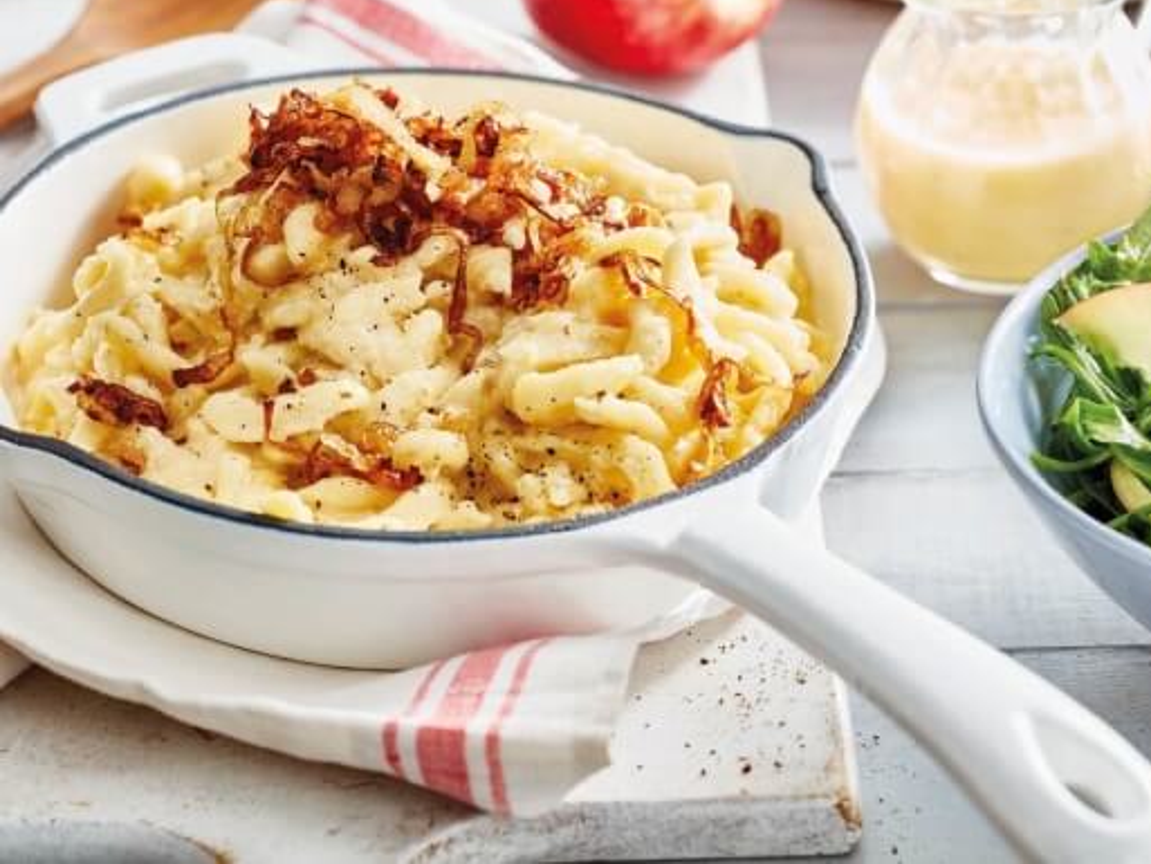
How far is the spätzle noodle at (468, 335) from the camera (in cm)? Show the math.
Edges: (81, 258), (824, 387)
True size ~ 15.8 cm
Size in the image = sqrt((824 - 81)**2 + (387 - 258)**2) = 754 px
Focal length ~ 3040 px
Depth = focal length * true size / size in the image = 3040 * 15.8 / 754 = 63.7 cm
